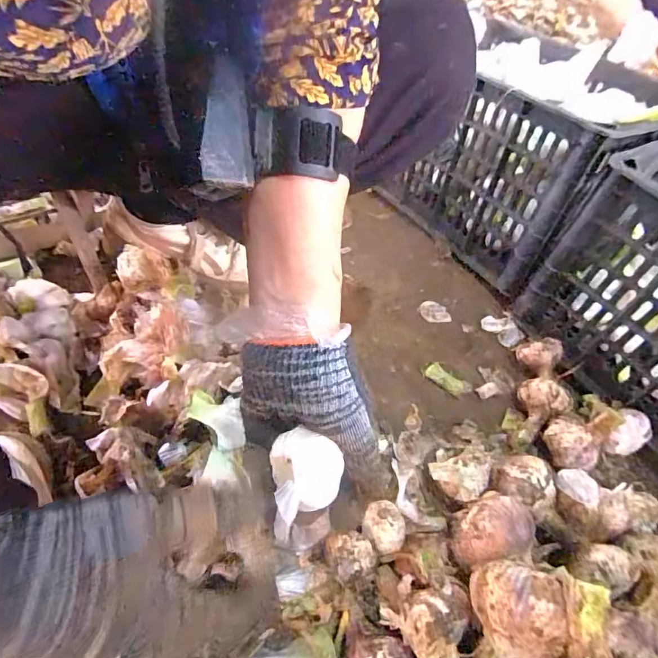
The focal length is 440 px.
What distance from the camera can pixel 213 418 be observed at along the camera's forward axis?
0.39 metres

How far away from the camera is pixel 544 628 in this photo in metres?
0.27

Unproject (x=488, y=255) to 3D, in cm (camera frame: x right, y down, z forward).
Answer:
(22.0, -10.1, 61.5)

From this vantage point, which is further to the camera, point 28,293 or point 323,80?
point 28,293

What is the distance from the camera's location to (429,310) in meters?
0.57

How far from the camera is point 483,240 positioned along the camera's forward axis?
0.62 m

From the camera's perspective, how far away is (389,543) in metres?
0.36

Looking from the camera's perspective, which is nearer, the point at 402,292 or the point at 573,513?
the point at 573,513

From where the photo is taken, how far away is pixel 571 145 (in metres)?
0.49

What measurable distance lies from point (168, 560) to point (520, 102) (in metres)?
0.56

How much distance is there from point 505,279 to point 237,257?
1.160 ft

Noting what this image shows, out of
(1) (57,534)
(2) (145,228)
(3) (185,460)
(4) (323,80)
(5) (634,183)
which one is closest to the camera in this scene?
(1) (57,534)

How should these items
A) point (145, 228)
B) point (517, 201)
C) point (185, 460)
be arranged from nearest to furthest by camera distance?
point (185, 460) → point (145, 228) → point (517, 201)

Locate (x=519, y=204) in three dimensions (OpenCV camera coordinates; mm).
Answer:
(235, -154, 556)

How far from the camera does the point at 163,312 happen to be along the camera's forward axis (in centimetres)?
45.8

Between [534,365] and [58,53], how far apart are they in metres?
0.52

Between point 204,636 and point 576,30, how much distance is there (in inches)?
73.99

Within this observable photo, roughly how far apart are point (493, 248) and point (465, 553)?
407 mm

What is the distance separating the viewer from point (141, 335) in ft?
1.48

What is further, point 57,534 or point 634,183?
point 634,183

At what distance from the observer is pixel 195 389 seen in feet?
1.30

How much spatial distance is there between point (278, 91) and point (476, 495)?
357mm

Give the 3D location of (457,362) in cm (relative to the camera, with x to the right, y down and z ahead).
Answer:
(15.6, 4.1, 53.6)
